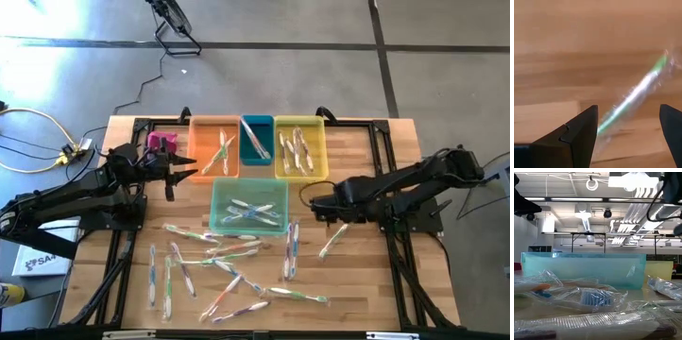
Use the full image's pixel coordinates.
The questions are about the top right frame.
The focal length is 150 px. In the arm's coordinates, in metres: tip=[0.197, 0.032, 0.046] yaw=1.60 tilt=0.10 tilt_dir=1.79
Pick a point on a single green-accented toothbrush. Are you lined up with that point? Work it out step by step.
Single green-accented toothbrush: pixel (635, 95)
Spot straight below the gripper: (622, 83)
Gap right in the picture ≈ 0.016 m
Gap up in the picture ≈ -0.014 m
Picture right, in the arm's axes = (cos(yaw), sin(yaw)) = (cos(1.60), sin(1.60)) = (-0.029, 1.000)
Picture up, in the arm's axes = (-sin(yaw), cos(yaw)) = (-1.000, -0.029)
Move = gap right * picture right + gap up * picture up = 0.016 * (-0.029, 1.000) + (-0.014) * (-1.000, -0.029) = (0.014, 0.016) m
Goal = tip + move = (0.197, 0.032) + (0.014, 0.016) = (0.211, 0.048) m
Distance to move = sqrt(0.014^2 + 0.016^2) = 0.021 m
Lined up (within 0.02 m)? 0.021 >= 0.02, so no
